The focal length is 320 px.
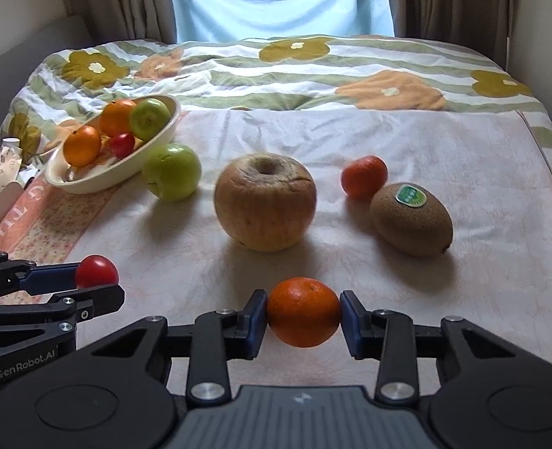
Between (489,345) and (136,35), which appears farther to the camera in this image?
(136,35)

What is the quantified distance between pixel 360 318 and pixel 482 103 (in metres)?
0.835

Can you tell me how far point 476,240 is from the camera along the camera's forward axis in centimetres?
21.2

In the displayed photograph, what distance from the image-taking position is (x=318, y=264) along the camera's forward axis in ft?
0.741

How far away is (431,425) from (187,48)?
1.472 meters

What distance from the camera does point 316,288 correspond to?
132 millimetres

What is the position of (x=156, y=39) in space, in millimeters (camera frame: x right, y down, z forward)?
(-675, -1006, 1478)

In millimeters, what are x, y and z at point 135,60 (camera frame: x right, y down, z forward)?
(-670, -753, 1262)

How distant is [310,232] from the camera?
0.809ft

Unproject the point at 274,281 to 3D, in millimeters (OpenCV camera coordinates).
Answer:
(-2, 39, 222)

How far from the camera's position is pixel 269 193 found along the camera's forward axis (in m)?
0.197

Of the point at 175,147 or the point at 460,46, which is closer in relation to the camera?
the point at 175,147

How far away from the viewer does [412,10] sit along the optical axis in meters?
1.117

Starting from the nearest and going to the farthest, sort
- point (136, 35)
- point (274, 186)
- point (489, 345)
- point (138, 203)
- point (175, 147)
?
1. point (489, 345)
2. point (274, 186)
3. point (175, 147)
4. point (138, 203)
5. point (136, 35)

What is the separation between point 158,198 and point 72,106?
3.441 feet

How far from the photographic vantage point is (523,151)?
0.863 feet

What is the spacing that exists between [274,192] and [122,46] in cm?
161.5

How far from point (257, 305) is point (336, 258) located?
0.383 ft

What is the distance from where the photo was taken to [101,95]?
1.056 m

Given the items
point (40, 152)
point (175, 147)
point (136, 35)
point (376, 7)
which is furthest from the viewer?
point (136, 35)

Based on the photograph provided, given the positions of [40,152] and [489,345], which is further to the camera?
[40,152]

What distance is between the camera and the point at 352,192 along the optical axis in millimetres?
252

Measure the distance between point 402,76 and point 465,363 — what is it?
92.2 centimetres
